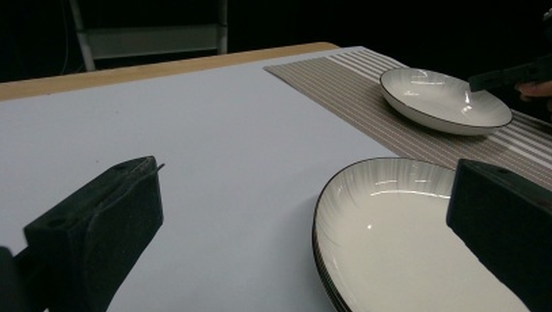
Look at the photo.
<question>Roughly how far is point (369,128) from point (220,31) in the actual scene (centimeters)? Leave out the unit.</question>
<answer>158.7</answer>
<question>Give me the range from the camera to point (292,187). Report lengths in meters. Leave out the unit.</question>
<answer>0.275</answer>
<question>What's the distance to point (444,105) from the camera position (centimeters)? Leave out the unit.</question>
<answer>46.5</answer>
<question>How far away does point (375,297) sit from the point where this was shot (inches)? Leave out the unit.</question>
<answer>7.4</answer>
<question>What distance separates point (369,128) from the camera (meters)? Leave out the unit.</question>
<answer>0.379</answer>
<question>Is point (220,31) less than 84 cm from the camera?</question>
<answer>no</answer>
